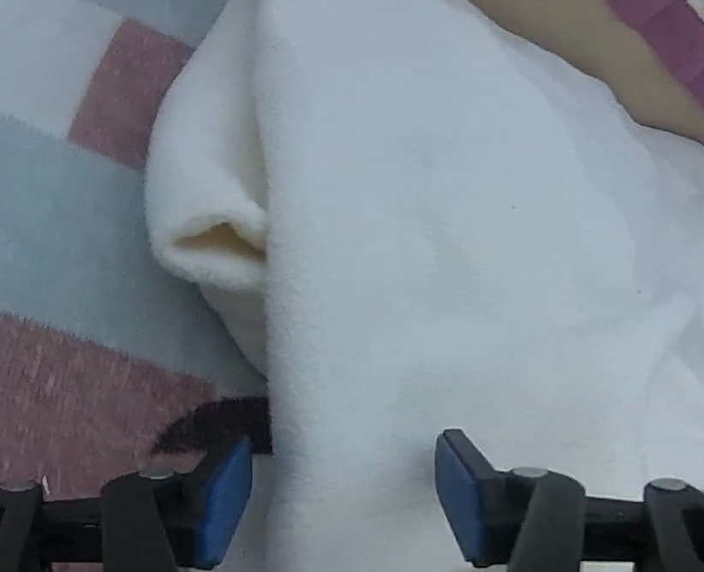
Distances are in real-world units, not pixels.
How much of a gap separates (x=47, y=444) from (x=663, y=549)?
6.41 inches

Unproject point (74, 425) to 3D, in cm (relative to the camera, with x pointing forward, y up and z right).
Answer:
(17.6, -4.2, -8.3)

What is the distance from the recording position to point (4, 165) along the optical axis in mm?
190

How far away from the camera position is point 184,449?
193mm

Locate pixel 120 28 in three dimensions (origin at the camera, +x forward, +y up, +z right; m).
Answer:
(0.239, 0.108, -0.096)

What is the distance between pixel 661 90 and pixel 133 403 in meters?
0.45

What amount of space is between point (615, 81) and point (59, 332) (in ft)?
1.42

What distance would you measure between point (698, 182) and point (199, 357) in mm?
442

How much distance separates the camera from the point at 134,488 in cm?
9.4

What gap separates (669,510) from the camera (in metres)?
0.08

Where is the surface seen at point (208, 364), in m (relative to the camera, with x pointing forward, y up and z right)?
(0.211, -0.026, -0.048)

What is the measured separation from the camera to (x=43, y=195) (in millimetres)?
196

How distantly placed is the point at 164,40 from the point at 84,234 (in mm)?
101

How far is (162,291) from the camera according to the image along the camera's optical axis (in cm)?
21.0

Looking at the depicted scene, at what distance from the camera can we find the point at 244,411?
0.21 metres

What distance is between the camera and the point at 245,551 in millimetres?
188

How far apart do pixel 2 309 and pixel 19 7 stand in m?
0.13

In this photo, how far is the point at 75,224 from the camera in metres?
0.20
